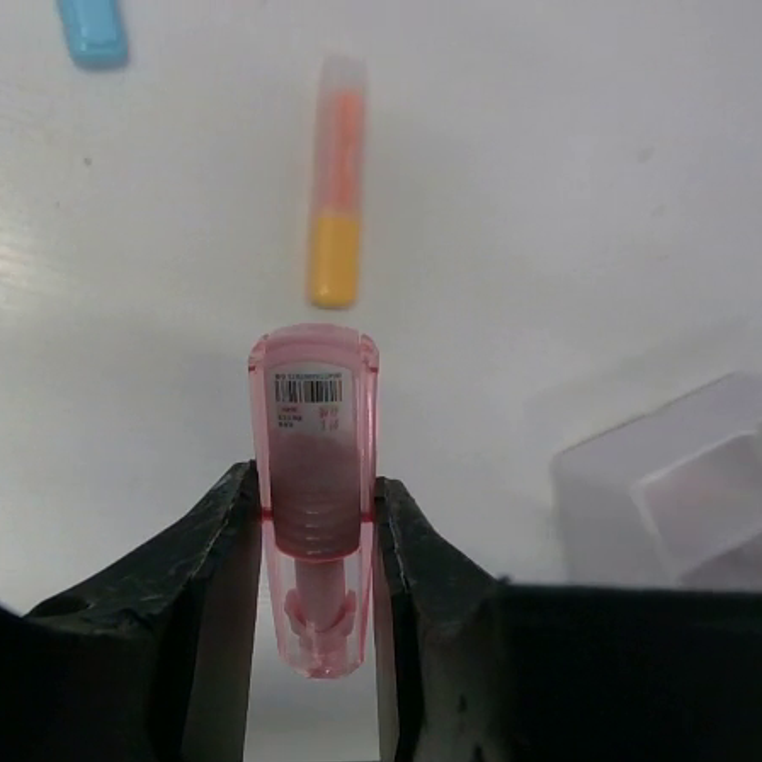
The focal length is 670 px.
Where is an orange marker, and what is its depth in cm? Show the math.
Location: (337, 204)
Opposite edges: (330, 309), (342, 57)
Size in pixels = √((342 − 330)² + (309 − 57)²) = 252 px
Real size ≈ 12.4 cm
Depth = focal length × real size ÷ size in pixels = 670 × 12.4 ÷ 252 = 33.0 cm
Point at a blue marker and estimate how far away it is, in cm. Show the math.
Location: (92, 31)
Opposite edges: (65, 39), (123, 26)
Size in pixels = √((123 − 65)² + (39 − 26)²) = 59 px
Real size ≈ 2.4 cm
Depth = focal length × real size ÷ size in pixels = 670 × 2.4 ÷ 59 = 27.3 cm
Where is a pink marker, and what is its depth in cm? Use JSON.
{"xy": [313, 427], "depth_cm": 13.7}
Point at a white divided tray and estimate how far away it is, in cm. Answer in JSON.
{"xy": [737, 494], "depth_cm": 39.7}
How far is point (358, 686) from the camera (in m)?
0.38
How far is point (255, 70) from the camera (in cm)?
31.1
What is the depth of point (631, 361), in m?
0.44
